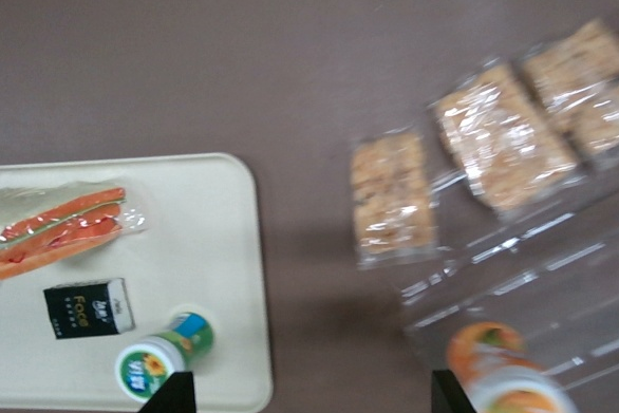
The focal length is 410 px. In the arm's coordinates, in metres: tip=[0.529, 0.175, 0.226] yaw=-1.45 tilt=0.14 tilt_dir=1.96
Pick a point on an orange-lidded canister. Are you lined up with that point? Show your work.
Orange-lidded canister: pixel (507, 388)
Where the gripper would land: (362, 263)
Gap right in the picture ≈ 0.088 m
Gap up in the picture ≈ -0.039 m
Picture right, in the arm's axes = (cos(yaw), sin(yaw)) = (cos(-1.45), sin(-1.45)) = (0.121, -0.993)
Picture up, in the arm's axes = (-sin(yaw), cos(yaw)) = (0.993, 0.121)
Move = gap right × picture right + gap up × picture up = 0.088 × (0.121, -0.993) + (-0.039) × (0.993, 0.121) = (-0.028, -0.092) m
New position = tip + move = (0.529, 0.175) + (-0.028, -0.092) = (0.501, 0.083) m
Length of the move = √((-0.028)² + (-0.092)²) = 0.096 m
Lined up (within 0.02 m)? 0.096 ≥ 0.02, so no
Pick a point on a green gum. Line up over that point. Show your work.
Green gum: pixel (158, 362)
Where the gripper would land: (362, 263)
Gap right in the picture ≈ -0.167 m
Gap up in the picture ≈ -0.078 m
Picture right, in the arm's axes = (cos(yaw), sin(yaw)) = (cos(-1.45), sin(-1.45)) = (0.121, -0.993)
Picture up, in the arm's axes = (-sin(yaw), cos(yaw)) = (0.993, 0.121)
Move = gap right × picture right + gap up × picture up = -0.167 × (0.121, -0.993) + (-0.078) × (0.993, 0.121) = (-0.098, 0.156) m
New position = tip + move = (0.529, 0.175) + (-0.098, 0.156) = (0.431, 0.331) m
Length of the move = √((-0.098)² + 0.156²) = 0.184 m
Already lined up (within 0.02 m)? 0.184 ≥ 0.02, so no
